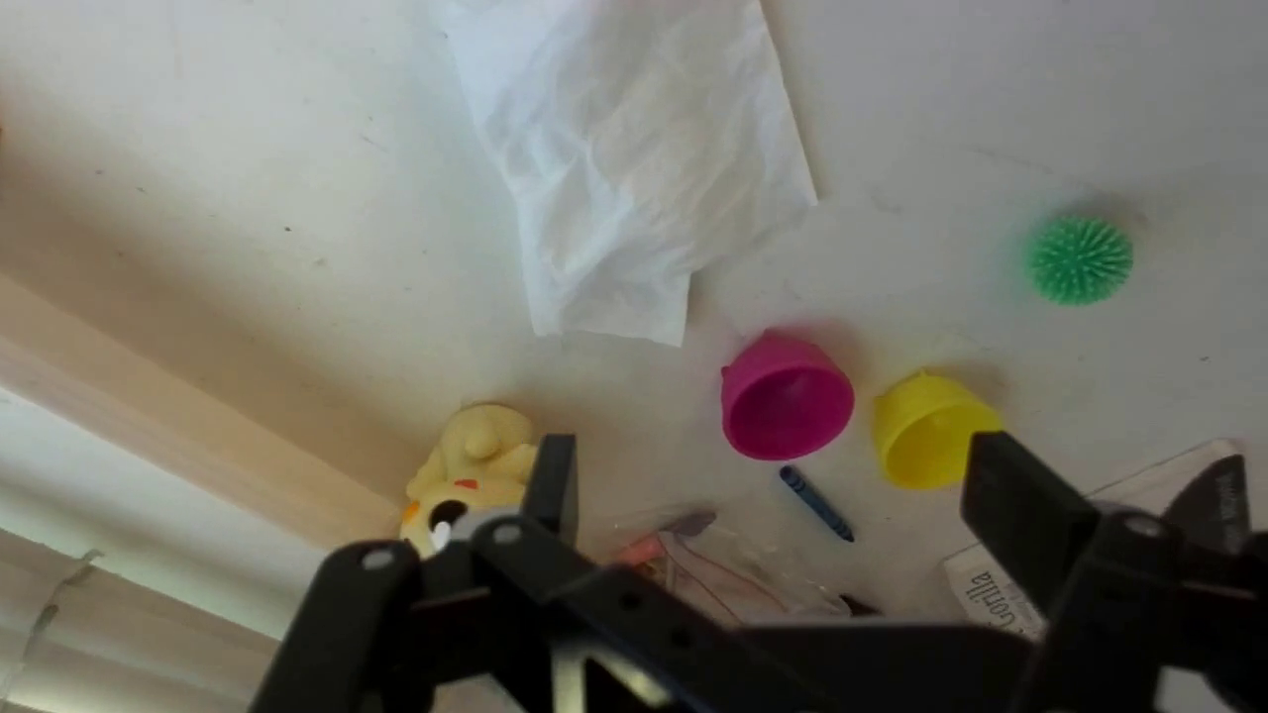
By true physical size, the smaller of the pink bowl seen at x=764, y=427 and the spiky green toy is the spiky green toy.
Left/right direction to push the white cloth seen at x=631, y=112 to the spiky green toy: right.
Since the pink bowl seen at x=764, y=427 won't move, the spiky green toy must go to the left in the image to meet it.
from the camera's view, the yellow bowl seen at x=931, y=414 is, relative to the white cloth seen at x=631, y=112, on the right.
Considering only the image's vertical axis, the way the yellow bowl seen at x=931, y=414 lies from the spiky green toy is down.
